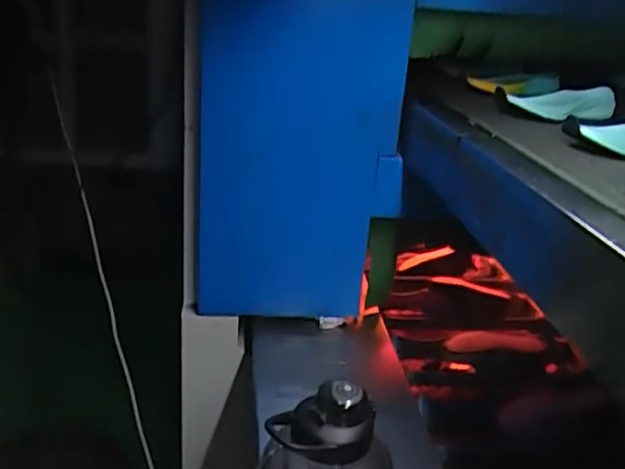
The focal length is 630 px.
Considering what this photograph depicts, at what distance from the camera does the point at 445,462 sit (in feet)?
2.997

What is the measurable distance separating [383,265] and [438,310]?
0.294 m

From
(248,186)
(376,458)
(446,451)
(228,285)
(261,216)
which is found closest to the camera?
(376,458)

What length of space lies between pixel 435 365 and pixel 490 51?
0.617 m

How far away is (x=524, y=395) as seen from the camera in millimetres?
1022

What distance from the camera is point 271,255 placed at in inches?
55.22

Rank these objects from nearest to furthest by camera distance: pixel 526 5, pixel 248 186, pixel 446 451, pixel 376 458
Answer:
pixel 376 458 → pixel 446 451 → pixel 526 5 → pixel 248 186

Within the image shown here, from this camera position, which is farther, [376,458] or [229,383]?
[229,383]

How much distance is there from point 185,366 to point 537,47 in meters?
0.873

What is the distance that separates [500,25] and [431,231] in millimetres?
356

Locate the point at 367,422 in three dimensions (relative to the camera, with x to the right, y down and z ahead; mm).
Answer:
(51, 177, 597)

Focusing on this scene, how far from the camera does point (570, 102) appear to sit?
94.1 centimetres

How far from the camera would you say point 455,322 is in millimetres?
1396

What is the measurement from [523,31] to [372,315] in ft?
1.880

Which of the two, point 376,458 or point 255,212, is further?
point 255,212

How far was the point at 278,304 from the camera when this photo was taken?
1.489 m

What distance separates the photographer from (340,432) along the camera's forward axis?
57.4cm

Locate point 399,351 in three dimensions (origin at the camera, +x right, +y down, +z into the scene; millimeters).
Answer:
(165, 222, 1202)

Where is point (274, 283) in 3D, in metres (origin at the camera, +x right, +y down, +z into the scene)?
(-0.088, 0.114, 1.469)

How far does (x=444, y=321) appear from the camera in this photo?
1.395 metres

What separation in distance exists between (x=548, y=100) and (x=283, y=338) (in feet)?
1.849

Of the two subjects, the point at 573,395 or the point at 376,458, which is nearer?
the point at 376,458

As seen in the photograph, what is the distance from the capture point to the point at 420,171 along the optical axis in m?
0.984
